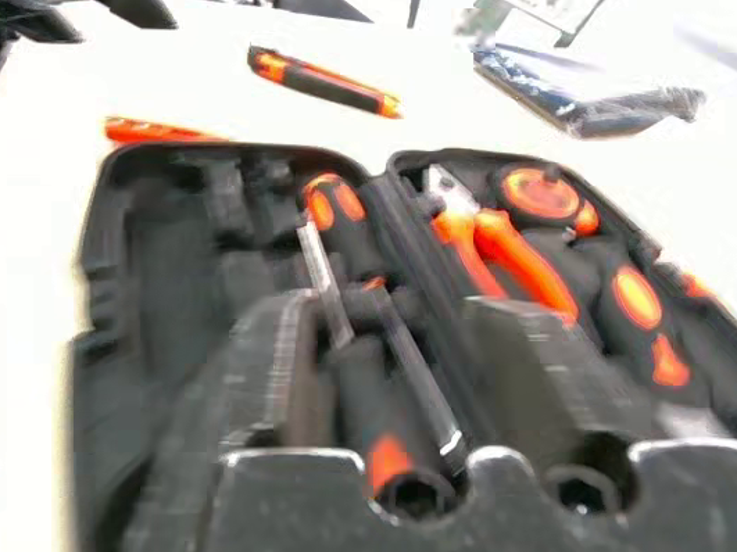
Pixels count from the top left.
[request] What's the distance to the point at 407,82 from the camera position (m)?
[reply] 0.524m
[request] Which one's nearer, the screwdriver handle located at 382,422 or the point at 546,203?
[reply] The screwdriver handle located at 382,422
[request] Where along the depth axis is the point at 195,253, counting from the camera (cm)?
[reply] 25.9cm
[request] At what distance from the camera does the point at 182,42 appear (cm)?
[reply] 48.0cm
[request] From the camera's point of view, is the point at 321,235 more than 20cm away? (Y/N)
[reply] Y
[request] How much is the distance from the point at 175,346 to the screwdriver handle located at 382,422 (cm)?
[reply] 8.7cm
